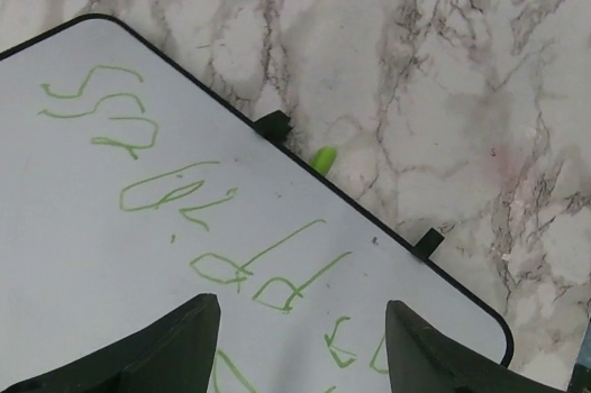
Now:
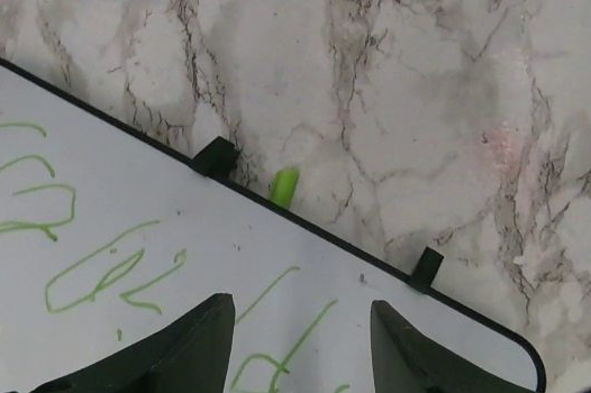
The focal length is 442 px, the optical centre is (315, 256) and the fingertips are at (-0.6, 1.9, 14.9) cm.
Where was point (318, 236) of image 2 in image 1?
[345, 202]
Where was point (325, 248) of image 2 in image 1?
[348, 212]
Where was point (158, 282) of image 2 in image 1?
[211, 207]
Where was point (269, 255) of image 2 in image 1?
[302, 207]
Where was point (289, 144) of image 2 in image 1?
[333, 129]
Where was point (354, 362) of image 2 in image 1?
[357, 301]
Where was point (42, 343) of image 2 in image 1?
[111, 230]
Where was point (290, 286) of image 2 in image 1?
[315, 233]
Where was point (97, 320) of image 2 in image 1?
[157, 224]
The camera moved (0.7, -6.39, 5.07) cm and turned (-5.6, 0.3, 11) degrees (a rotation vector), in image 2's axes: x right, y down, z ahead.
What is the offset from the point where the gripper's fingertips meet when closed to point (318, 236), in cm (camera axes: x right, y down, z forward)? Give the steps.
Match in image 1: (345, 202)
Lens distortion: small
Corrected for the turn = (345, 202) rotated by (5.6, -0.3, -11) degrees = (328, 153)
Disparity in y = 153 - 236 = -83 px
Pixels from centre = 153 - 256 = -103 px
Depth = (focal length * move down - pixels from centre * move ahead) / disparity = (442 * (-6.39) - (-103) * 5.07) / (-83) = (-2824.38 - (-522.21)) / (-83) = -2302.17 / (-83) = 27.7 cm
Right of the camera = (x - centre x) * depth / focal length = (318 - 315) * 27.7 / 442 = 0.2 cm
Down from the camera = (y - centre y) * depth / focal length = (236 - 256) * 27.7 / 442 = -1.3 cm
From the fingertips = (right, down, depth) - fingertips = (0.2, -1.3, 27.7) - (-0.6, 1.9, 14.9) = (0.8, -3.2, 12.8) cm
Is that point where the fingertips would close? no
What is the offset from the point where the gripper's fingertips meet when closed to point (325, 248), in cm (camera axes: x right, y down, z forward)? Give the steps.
Match in image 1: (348, 212)
Lens distortion: small
Corrected for the turn = (348, 212) rotated by (5.6, -0.3, -11) degrees = (333, 163)
Disparity in y = 163 - 248 = -85 px
Pixels from centre = 163 - 256 = -93 px
Depth = (focal length * move down - pixels from centre * move ahead) / disparity = (442 * (-6.39) - (-93) * 5.07) / (-85) = (-2824.38 - (-471.51)) / (-85) = -2352.87 / (-85) = 27.7 cm
Right of the camera = (x - centre x) * depth / focal length = (325 - 315) * 27.7 / 442 = 0.6 cm
Down from the camera = (y - centre y) * depth / focal length = (248 - 256) * 27.7 / 442 = -0.5 cm
From the fingertips = (right, down, depth) - fingertips = (0.6, -0.5, 27.7) - (-0.6, 1.9, 14.9) = (1.2, -2.4, 12.8) cm
Is that point where the fingertips would close? no
